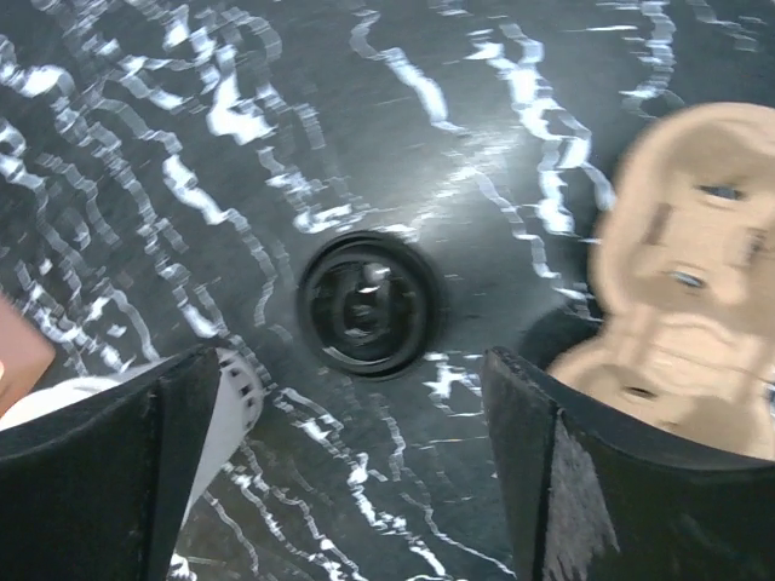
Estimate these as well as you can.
Report the distance the brown pulp cup carrier located at 738,254 lies ahead of the fingertips along the gripper's heading. Roughly is fine. Reply in plain English. The forward offset of the brown pulp cup carrier located at 738,254 from the gripper's fingertips along the tool axis is 0.10 m.
Please report the left/right offset of the brown pulp cup carrier located at 738,254 from the gripper. Roughly is fine. Reply in plain English. Compared with the fingertips, the brown pulp cup carrier located at 738,254 sits off to the side by 0.19 m right.
